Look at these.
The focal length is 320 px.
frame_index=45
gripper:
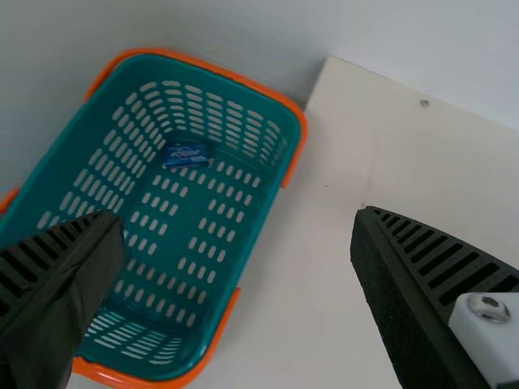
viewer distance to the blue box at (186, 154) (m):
0.566
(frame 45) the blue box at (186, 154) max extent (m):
0.083
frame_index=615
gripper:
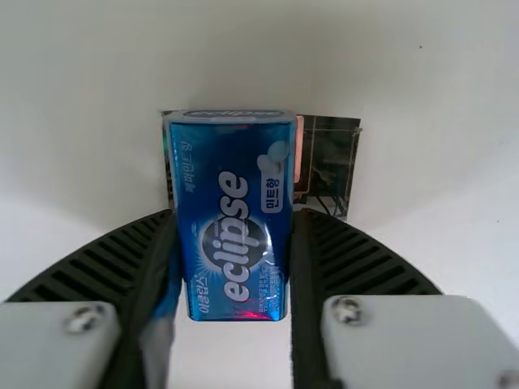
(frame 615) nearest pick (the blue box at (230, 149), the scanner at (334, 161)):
blue box
